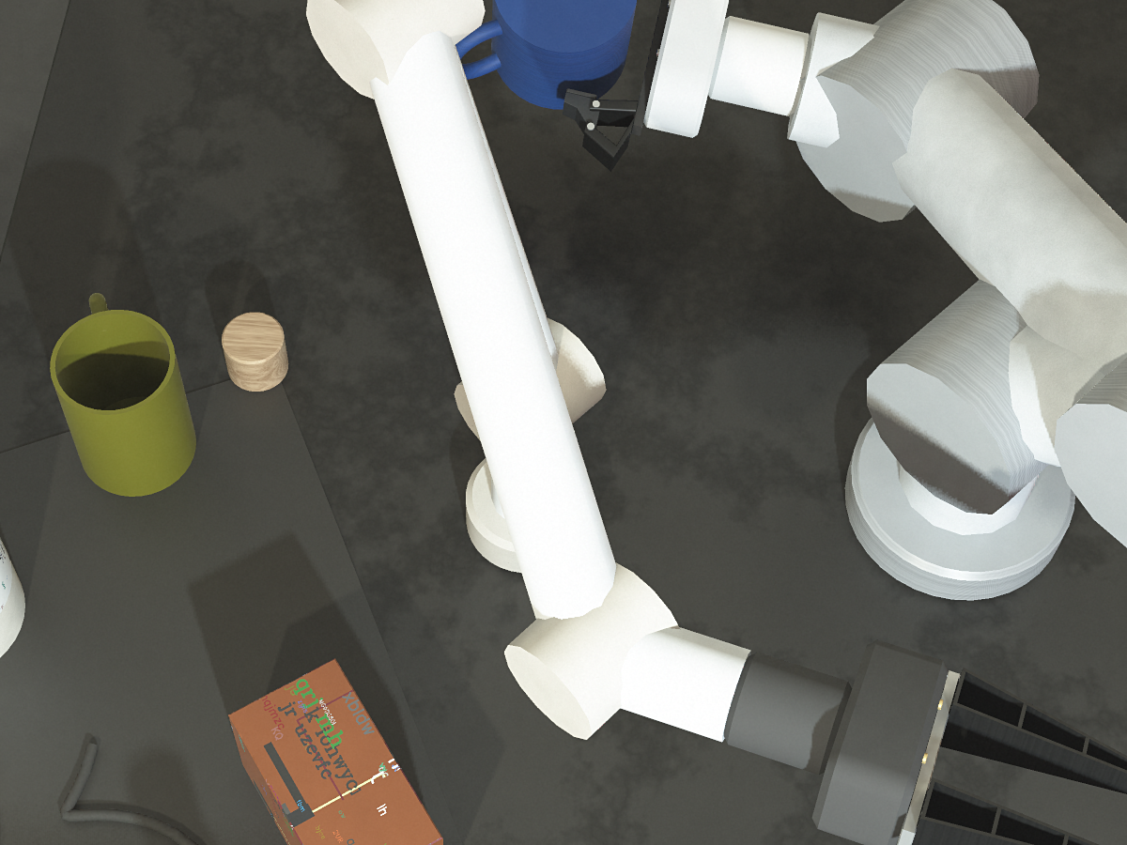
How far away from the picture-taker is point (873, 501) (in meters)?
1.273

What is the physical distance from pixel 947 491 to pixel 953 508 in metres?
0.053

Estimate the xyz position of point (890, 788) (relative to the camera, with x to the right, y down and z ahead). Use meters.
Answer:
(0.142, 0.159, 0.911)

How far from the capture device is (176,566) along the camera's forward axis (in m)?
1.276

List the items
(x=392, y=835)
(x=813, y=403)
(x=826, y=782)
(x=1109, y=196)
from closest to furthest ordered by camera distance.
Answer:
(x=826, y=782) → (x=392, y=835) → (x=813, y=403) → (x=1109, y=196)

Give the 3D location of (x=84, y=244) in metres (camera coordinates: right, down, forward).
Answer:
(-0.318, -0.118, 1.395)

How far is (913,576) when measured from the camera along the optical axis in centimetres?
126.7

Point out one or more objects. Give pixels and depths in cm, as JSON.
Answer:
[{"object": "mug", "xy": [119, 378], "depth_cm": 130.9}]

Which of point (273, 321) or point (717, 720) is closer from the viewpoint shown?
point (717, 720)

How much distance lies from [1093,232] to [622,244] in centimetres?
37.4

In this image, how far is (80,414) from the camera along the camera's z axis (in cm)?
122.0

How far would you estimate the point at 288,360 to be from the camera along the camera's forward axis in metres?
1.354

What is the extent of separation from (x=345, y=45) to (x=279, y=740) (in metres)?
0.387

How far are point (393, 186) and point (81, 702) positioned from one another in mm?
415

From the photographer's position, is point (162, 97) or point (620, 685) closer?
point (620, 685)

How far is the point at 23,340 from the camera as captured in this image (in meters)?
1.356

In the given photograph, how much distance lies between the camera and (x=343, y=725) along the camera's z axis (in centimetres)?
114.5

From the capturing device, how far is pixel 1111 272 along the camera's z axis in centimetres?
109.8
